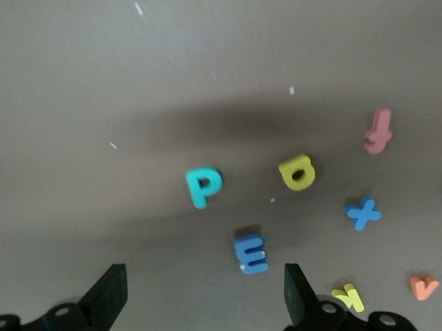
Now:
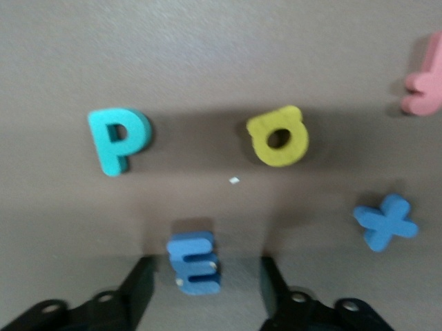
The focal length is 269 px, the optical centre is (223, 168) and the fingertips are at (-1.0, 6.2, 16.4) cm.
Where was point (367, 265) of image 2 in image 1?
[354, 239]
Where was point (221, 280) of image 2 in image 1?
[267, 262]
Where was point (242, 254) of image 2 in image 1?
[280, 243]
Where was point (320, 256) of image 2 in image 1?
[327, 238]
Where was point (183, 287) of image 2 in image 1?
[245, 270]
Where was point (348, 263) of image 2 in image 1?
[344, 240]
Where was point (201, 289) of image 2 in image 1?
[256, 269]
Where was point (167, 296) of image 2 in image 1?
[234, 277]
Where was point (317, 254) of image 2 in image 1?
[325, 238]
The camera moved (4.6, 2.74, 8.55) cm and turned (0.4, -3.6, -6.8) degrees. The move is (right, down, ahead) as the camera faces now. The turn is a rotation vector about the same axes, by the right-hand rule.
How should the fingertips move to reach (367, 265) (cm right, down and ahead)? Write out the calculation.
In image 1: (354, 239)
Lens distortion: small
Corrected for the turn = (354, 239) rotated by (-0.4, 3.6, 6.8) degrees = (366, 260)
Shift in y = 260 - 265 = -5 px, too small to triangulate
Depth by eye ≈ 14.5 cm
Right of the camera ≈ 7.9 cm
Down from the camera ≈ 5.3 cm
From the fingertips = (right, down, depth) - fingertips = (7.9, 5.3, 14.5) - (-1.0, 6.2, 16.4) = (8.9, -0.9, -1.9) cm
Between the fingers? no
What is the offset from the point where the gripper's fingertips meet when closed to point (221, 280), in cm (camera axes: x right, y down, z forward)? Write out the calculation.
In image 1: (267, 262)
Lens distortion: small
Corrected for the turn = (267, 262) rotated by (-0.4, 3.6, 6.8) degrees = (273, 271)
Shift in x = 273 - 221 = 52 px
Pixels from centre = 273 - 223 = 50 px
Depth = (focal length * move right - pixels from centre * move ahead) / shift = (269 * 4.6 - 50 * 8.55) / 52 = (1237.4 - 427.5) / 52 = 809.9 / 52 = 15.6 cm
Right of the camera = (x - centre x) * depth / focal length = (221 - 223) * 15.6 / 269 = -0.1 cm
Down from the camera = (y - centre y) * depth / focal length = (280 - 168) * 15.6 / 269 = 6.5 cm
From the fingertips = (right, down, depth) - fingertips = (-0.1, 6.5, 15.6) - (-1.0, 6.2, 16.4) = (0.9, 0.3, -0.8) cm
Between the fingers? yes
